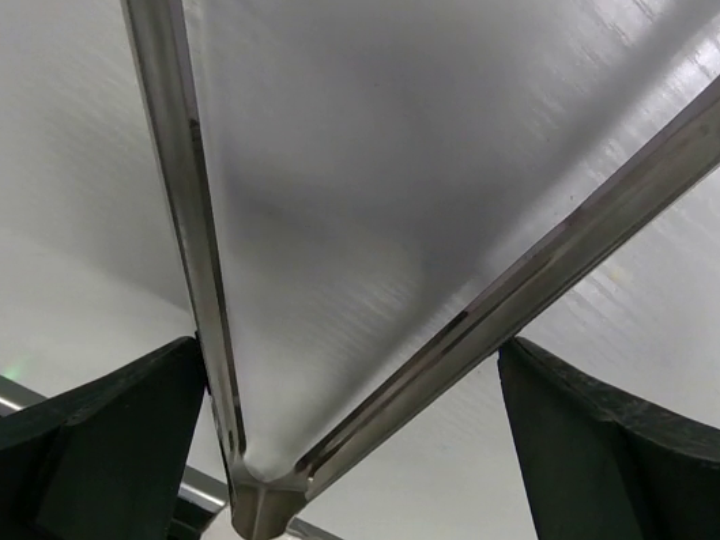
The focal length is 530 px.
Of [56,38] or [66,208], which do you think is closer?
[56,38]

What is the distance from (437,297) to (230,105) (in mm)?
72

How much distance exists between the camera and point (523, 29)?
0.106 metres

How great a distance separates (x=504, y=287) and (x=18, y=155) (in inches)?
5.03

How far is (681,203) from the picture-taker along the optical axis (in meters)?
0.124

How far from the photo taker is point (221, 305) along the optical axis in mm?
156

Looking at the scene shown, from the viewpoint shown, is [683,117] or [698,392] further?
[698,392]

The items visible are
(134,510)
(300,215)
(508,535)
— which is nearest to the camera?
(134,510)

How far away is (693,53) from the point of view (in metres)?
0.106

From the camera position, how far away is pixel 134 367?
117 millimetres

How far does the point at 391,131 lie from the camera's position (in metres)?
0.121

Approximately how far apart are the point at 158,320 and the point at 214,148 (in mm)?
61

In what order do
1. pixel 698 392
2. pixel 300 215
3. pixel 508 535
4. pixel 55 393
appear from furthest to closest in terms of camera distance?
pixel 508 535
pixel 55 393
pixel 698 392
pixel 300 215

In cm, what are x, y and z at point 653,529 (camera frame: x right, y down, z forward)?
(3.9, 3.4, 6.7)

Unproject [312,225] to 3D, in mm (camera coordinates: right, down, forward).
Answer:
(-12, -11, 137)

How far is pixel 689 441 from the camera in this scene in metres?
0.073

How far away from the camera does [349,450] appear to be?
0.609 ft

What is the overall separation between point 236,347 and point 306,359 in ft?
0.073

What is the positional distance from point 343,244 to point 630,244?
72 mm

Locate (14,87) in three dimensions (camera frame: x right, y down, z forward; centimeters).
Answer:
(-7.9, -4.2, 12.4)

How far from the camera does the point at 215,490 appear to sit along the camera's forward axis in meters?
0.216

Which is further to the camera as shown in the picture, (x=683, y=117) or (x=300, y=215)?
(x=300, y=215)

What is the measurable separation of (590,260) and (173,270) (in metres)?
0.112
